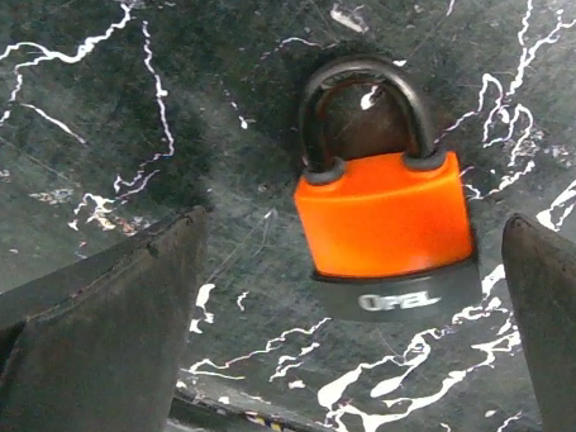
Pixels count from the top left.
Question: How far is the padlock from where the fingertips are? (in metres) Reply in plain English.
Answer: That's about 0.019 m.

